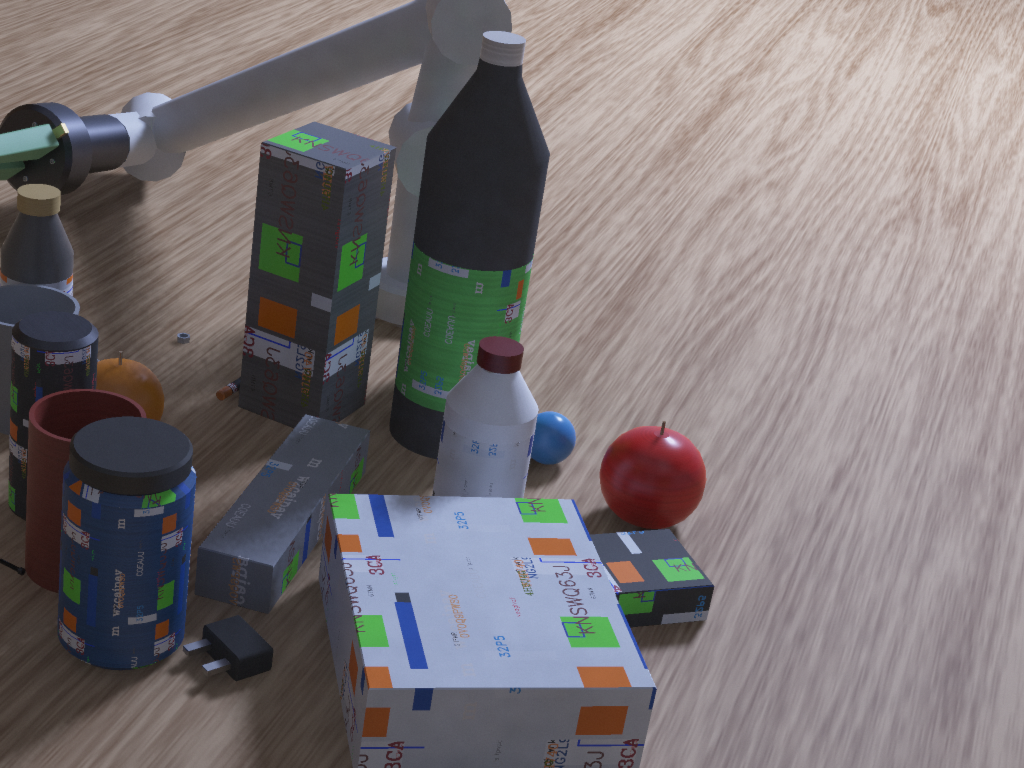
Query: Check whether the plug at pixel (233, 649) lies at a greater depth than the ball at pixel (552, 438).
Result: no
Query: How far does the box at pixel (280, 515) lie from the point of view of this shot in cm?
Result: 113.1 centimetres
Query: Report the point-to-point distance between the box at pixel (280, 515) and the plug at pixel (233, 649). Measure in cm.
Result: 12.7 centimetres
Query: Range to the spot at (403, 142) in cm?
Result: 142.6 centimetres
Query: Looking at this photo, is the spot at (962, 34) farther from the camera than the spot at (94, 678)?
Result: yes
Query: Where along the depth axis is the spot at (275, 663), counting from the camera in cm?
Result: 104.9 centimetres
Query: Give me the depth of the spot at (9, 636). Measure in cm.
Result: 103.4 centimetres
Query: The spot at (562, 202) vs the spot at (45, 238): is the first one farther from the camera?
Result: yes
